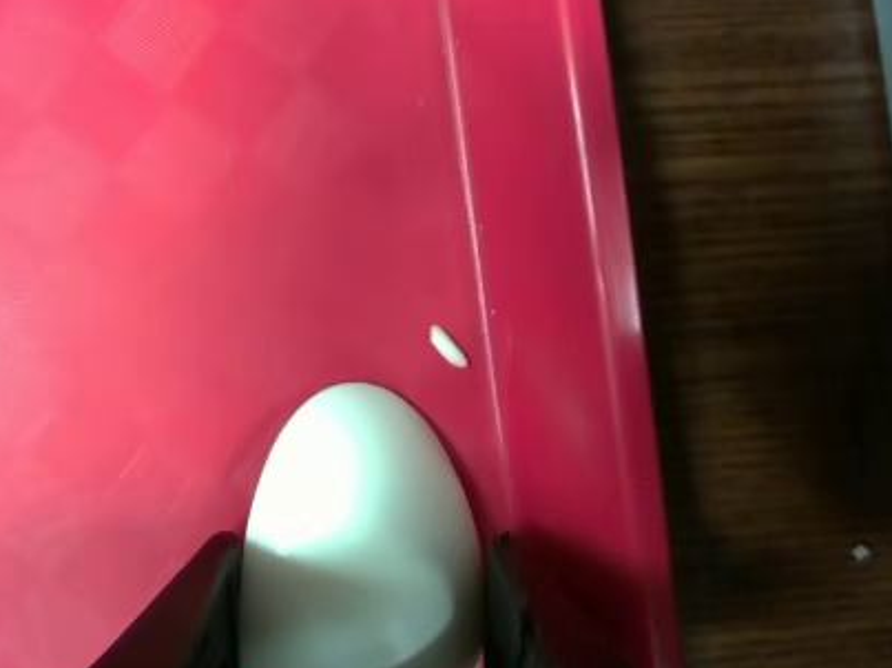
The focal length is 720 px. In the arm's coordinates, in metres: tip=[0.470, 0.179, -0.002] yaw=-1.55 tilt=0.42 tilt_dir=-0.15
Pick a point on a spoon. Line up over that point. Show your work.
Spoon: at (357, 509)
Going straight down, the gripper lands at: (358, 571)
Gap right in the picture ~ -0.001 m
Gap up in the picture ~ 0.010 m
Picture right, in the arm's axes = (cos(yaw), sin(yaw)) = (cos(-1.55), sin(-1.55)) = (0.021, -1.000)
Picture up, in the arm's axes = (-sin(yaw), cos(yaw)) = (1.000, 0.021)
Move = gap right * picture right + gap up * picture up = -0.001 * (0.021, -1.000) + 0.010 * (1.000, 0.021) = (0.010, 0.001) m
New position = tip + move = (0.470, 0.179) + (0.010, 0.001) = (0.480, 0.180) m
Length of the move = sqrt(0.010**2 + 0.001**2) = 0.010 m
Lined up to begin with (within 0.02 m)? 0.010 < 0.02, so yes
